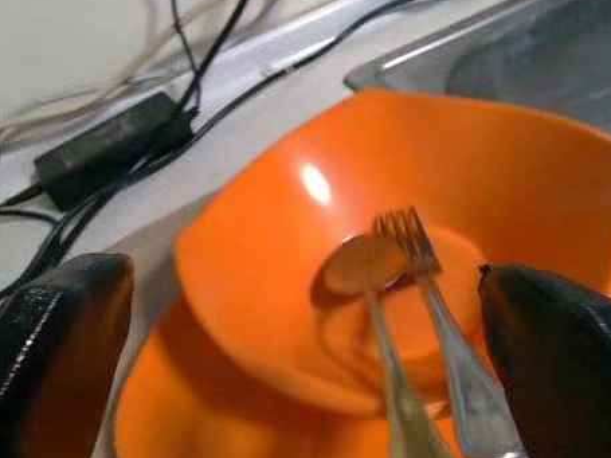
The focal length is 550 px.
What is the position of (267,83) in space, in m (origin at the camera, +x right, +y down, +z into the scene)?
(-0.036, -0.134, 0.505)

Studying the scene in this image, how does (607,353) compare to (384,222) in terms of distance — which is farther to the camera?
(384,222)

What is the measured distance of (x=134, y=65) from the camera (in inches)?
17.87

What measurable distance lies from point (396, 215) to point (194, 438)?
0.530 ft

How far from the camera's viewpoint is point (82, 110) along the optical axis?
1.509 feet

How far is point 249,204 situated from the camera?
29.7 cm

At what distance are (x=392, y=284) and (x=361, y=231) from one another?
0.051 m

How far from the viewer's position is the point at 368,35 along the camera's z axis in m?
0.527

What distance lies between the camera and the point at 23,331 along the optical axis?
0.211ft

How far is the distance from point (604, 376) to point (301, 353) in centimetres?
18.7

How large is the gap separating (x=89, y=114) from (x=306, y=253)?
0.276 meters

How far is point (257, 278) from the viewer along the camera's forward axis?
27.8 cm

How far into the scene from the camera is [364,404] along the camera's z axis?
0.634 ft

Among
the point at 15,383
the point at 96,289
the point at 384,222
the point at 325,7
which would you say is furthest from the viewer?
the point at 325,7

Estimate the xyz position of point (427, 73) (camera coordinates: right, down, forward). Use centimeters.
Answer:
(10.1, -12.9, 46.0)

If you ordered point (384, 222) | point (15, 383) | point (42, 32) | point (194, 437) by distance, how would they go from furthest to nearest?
point (42, 32), point (384, 222), point (194, 437), point (15, 383)

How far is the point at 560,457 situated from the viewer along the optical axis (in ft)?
0.261

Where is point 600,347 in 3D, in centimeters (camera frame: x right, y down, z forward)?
(3.7, 1.5, 7.1)

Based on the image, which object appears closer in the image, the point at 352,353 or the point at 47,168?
the point at 352,353

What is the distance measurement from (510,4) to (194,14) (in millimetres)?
286

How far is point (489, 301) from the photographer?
10.3 centimetres

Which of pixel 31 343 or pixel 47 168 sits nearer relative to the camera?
pixel 31 343

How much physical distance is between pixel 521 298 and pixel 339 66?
1.439 feet
